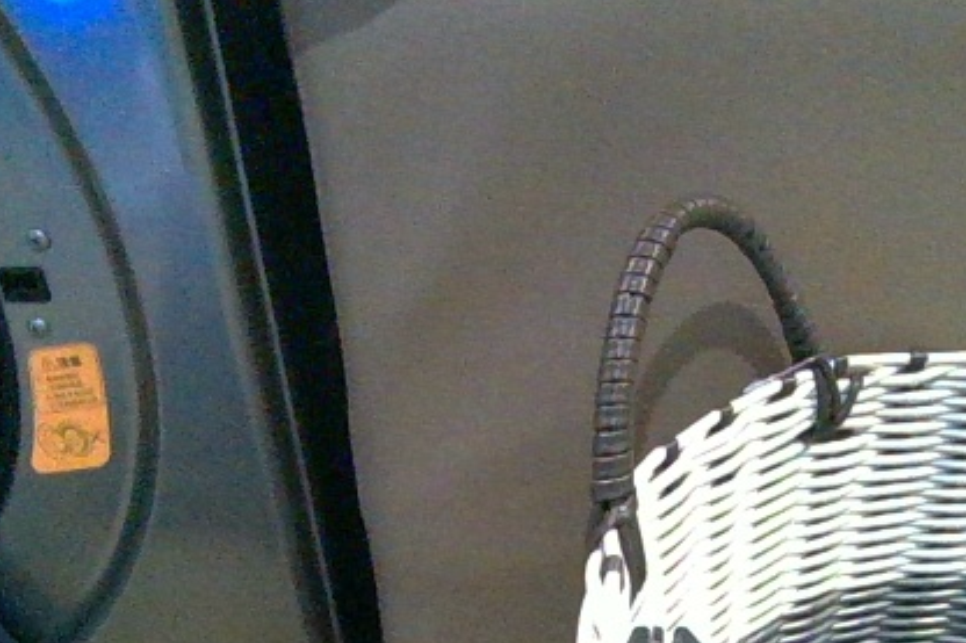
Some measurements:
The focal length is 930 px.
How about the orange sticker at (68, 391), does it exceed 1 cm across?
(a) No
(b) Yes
b
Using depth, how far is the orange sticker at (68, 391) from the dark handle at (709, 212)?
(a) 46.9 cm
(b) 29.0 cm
b
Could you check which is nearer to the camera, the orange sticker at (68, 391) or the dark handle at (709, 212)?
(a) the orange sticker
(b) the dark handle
b
